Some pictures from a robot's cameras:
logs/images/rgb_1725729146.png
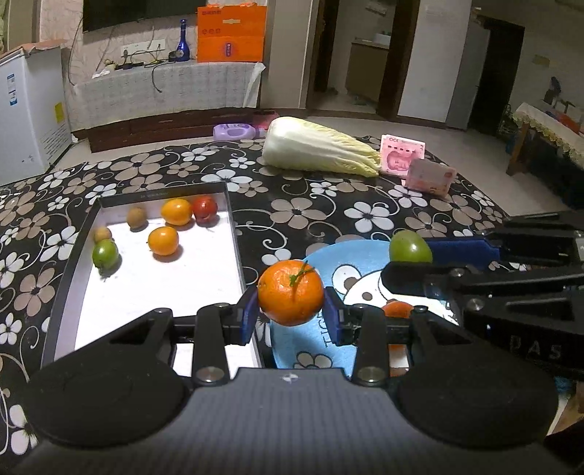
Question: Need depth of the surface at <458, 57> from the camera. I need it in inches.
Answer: 86.1 inches

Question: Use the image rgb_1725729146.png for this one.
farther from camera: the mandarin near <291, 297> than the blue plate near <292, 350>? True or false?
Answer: false

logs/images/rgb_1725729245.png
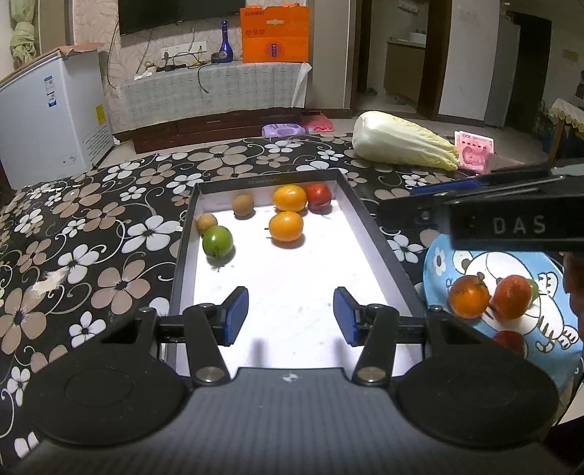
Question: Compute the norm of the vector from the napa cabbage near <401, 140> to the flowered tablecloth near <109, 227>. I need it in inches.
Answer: 17.8 inches

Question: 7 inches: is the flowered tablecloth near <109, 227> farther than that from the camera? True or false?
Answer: true

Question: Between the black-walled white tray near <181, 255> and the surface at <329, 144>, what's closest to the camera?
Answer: the black-walled white tray near <181, 255>

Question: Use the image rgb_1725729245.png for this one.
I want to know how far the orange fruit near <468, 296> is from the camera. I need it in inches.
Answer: 7.4 inches

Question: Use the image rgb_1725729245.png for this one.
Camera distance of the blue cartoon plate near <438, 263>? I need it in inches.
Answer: 9.3 inches

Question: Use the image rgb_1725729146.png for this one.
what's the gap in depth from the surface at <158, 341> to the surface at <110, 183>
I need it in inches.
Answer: 12.1 inches

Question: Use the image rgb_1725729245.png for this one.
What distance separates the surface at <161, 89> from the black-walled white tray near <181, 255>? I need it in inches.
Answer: 63.8 inches

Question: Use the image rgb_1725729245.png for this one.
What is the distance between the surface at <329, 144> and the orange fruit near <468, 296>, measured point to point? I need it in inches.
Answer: 15.5 inches

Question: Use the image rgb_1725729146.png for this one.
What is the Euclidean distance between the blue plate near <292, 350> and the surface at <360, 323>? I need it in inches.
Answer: 4.2 inches

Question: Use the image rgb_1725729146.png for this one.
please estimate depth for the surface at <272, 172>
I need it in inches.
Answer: 17.5 inches

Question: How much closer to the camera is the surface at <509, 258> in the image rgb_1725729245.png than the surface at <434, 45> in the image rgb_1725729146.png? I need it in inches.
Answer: 70.4 inches

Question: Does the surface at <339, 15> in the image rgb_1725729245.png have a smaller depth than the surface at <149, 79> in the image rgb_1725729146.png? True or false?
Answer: false

